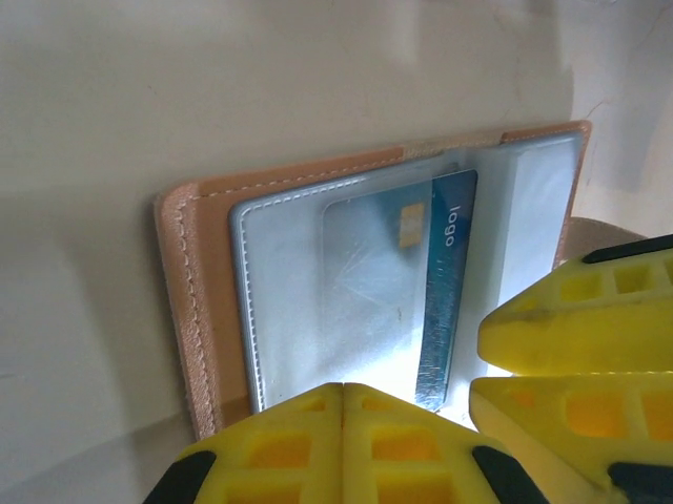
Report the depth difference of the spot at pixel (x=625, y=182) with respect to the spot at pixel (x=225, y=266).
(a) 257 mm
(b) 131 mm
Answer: b
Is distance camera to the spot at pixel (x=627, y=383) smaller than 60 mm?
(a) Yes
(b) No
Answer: b
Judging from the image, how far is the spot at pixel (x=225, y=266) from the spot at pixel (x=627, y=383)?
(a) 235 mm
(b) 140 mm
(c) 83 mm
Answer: c
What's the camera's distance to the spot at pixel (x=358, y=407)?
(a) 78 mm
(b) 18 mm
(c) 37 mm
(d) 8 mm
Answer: a
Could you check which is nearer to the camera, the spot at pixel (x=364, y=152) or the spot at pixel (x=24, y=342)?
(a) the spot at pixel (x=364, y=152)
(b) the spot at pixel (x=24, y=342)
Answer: b
